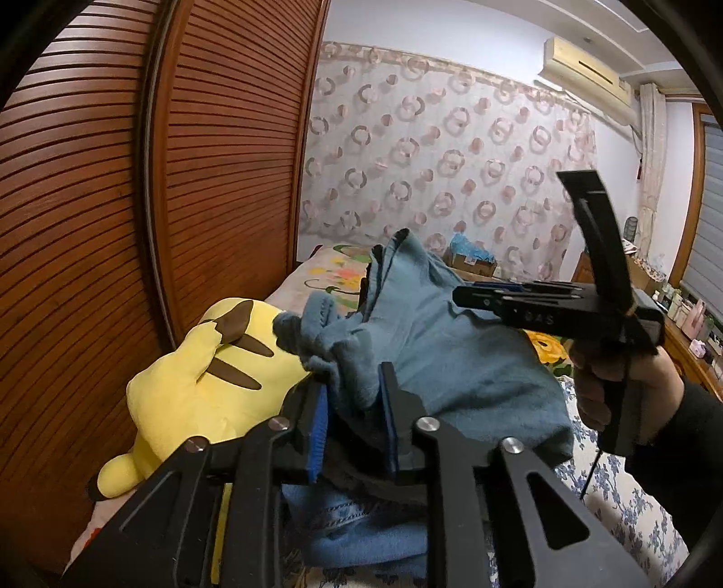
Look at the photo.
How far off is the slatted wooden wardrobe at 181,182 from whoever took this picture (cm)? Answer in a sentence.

In camera coordinates, the slatted wooden wardrobe at 181,182 has a depth of 44.6 cm.

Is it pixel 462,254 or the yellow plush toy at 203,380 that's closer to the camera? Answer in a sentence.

Pixel 462,254 and the yellow plush toy at 203,380 differ in depth, and the closer of them is the yellow plush toy at 203,380.

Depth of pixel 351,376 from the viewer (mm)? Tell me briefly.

The camera sees pixel 351,376 at a depth of 100 mm.

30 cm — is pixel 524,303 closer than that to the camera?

Yes.

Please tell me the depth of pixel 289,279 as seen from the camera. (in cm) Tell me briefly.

From the lens, pixel 289,279 is about 98.0 cm away.

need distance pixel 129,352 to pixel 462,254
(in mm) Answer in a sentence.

The direct distance between pixel 129,352 and pixel 462,254 works out to 1892 mm.

